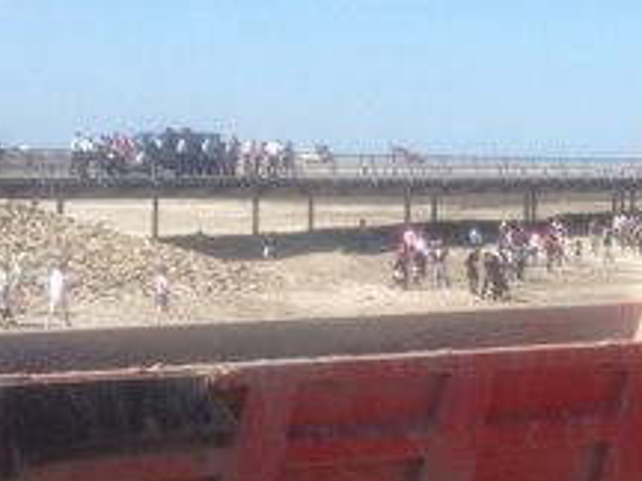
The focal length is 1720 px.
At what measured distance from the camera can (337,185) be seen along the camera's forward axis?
58276mm

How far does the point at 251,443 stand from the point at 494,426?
1.06 m

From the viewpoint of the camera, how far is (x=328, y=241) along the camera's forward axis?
53.9 meters

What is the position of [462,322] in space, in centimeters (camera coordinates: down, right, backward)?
(42, 73, -892)

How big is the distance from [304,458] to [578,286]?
3983cm

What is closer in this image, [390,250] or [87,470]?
[87,470]

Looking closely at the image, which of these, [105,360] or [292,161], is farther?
[292,161]

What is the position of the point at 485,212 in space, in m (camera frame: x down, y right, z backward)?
(-1.23, 7.20, -74.96)

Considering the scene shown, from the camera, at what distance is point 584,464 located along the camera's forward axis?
7.04 m

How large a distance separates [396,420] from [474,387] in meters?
0.33

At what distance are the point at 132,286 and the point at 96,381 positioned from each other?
99.8ft

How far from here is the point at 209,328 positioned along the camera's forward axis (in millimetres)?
8410

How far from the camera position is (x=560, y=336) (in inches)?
363

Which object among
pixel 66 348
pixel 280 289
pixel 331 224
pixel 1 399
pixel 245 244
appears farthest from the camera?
pixel 331 224

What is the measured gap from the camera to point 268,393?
6325 mm

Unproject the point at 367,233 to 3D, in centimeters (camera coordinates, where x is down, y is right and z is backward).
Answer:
(-24, 149, -5537)

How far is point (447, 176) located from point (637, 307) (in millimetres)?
54800

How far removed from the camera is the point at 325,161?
6086 centimetres

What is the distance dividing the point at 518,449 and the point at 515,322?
2265 millimetres

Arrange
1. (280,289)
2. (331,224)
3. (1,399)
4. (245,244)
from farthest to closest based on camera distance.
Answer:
(331,224) → (245,244) → (280,289) → (1,399)

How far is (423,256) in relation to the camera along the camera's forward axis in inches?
1780

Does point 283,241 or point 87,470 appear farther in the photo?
point 283,241

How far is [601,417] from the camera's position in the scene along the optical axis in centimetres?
699
